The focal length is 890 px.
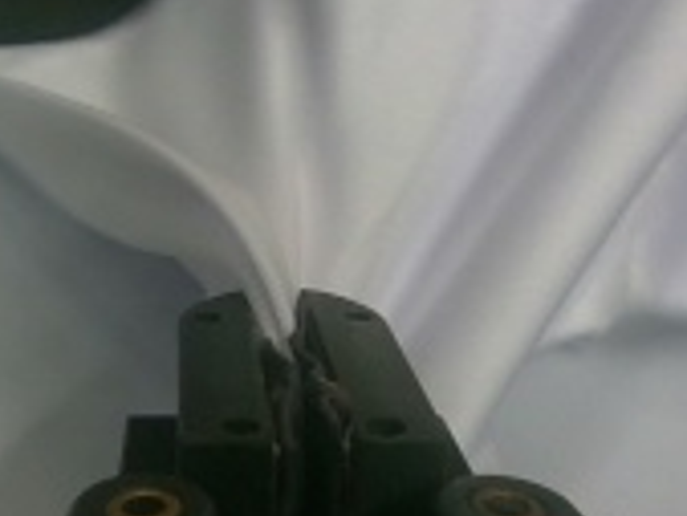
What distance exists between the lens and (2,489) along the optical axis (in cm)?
13.5

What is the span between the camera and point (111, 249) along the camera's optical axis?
0.16m

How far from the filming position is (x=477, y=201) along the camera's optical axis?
0.592ft

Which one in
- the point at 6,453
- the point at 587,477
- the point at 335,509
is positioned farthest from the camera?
the point at 587,477

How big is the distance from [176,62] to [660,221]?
101 mm

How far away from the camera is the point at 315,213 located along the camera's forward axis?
16.4cm

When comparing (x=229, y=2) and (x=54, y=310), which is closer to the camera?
(x=54, y=310)

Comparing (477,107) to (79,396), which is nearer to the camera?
(79,396)

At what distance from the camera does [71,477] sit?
13.9cm

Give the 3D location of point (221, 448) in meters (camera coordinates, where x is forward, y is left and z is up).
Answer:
(0.078, 0.011, -0.017)

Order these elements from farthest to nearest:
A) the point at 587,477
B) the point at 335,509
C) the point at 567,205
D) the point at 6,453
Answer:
the point at 567,205 > the point at 587,477 > the point at 6,453 > the point at 335,509

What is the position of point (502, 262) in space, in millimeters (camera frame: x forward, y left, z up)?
(174, -29, -1)

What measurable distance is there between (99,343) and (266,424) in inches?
3.06

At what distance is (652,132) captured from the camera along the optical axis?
0.19m

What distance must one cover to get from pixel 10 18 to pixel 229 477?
133 millimetres

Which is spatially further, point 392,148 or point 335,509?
point 392,148

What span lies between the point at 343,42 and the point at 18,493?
0.349ft

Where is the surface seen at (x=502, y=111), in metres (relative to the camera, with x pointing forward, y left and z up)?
(0.192, -0.031, 0.029)

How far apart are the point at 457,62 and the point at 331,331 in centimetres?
10.6

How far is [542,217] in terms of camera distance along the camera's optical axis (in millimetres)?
180

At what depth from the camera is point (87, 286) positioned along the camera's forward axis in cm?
15.6

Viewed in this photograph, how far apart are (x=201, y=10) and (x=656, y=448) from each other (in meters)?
0.12

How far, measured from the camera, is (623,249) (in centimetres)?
18.5
